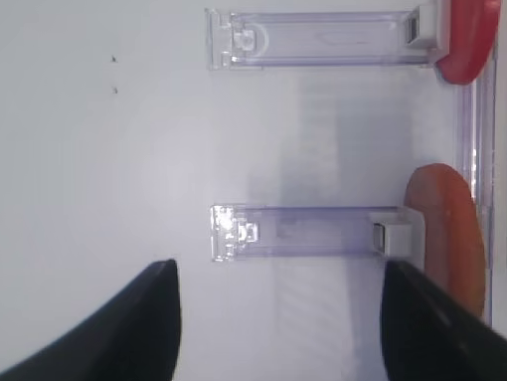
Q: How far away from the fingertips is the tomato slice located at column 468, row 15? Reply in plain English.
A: Measured at the fingertips, my distance to the tomato slice located at column 468, row 15 is 0.201 metres.
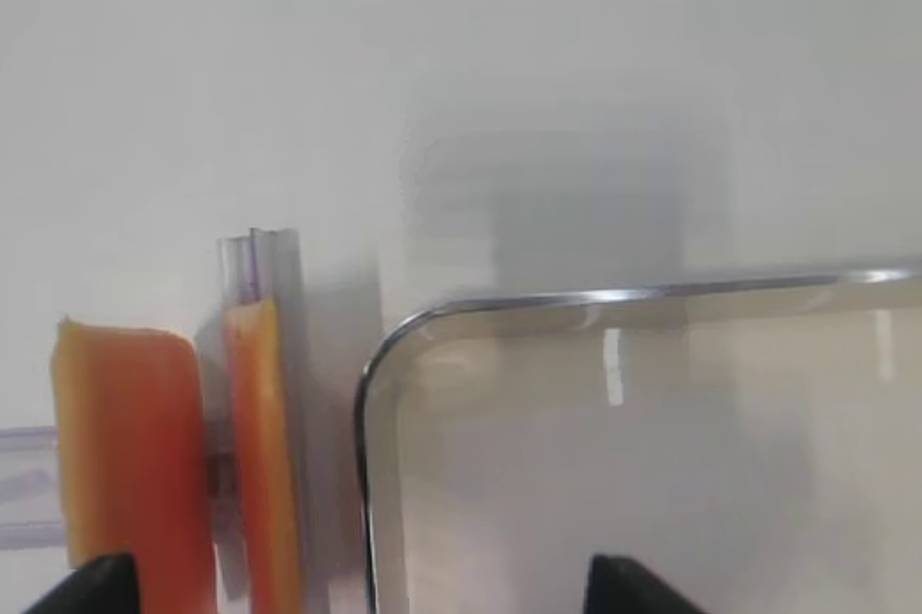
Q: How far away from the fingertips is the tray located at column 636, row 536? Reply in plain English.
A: Measured at the fingertips, my distance to the tray located at column 636, row 536 is 0.149 metres.
